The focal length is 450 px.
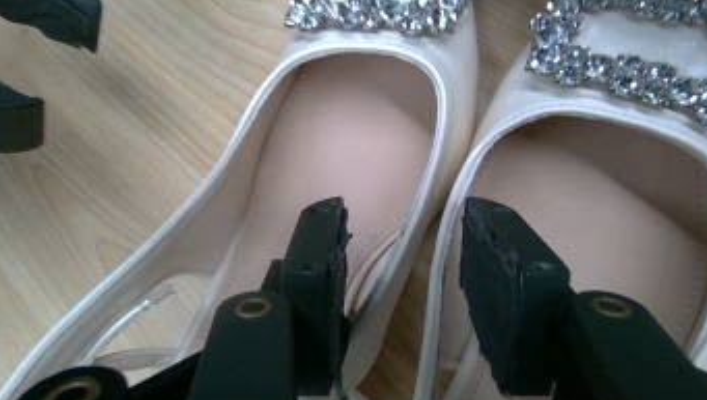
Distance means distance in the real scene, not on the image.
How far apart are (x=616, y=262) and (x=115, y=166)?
0.206 meters

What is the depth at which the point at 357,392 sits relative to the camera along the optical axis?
155mm

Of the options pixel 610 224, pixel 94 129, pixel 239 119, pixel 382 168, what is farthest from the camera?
pixel 94 129

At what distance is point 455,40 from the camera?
0.131 m

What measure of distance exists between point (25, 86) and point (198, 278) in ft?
0.488

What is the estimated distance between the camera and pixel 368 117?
167mm

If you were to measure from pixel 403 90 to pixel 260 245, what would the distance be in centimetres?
8.1

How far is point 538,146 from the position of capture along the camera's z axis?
14.7cm

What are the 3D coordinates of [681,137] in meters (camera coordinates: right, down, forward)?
(0.078, -0.015, 0.105)

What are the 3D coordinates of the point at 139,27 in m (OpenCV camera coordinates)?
(-0.102, -0.082, 0.220)

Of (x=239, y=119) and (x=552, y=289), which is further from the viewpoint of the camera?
(x=239, y=119)

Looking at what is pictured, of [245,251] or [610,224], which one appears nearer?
[610,224]

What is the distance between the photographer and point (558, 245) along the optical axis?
0.450ft

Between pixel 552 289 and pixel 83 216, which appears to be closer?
pixel 552 289

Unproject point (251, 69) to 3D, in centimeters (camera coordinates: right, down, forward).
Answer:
(-4.3, -5.6, 19.6)

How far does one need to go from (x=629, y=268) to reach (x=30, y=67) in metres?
0.286

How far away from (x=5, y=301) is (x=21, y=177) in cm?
6.0

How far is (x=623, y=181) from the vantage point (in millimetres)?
141

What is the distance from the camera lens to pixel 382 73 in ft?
0.544

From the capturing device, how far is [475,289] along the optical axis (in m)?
0.093

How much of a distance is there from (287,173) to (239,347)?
0.117 metres

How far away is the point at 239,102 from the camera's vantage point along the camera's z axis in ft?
0.638

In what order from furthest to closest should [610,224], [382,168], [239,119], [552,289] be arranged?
1. [239,119]
2. [382,168]
3. [610,224]
4. [552,289]
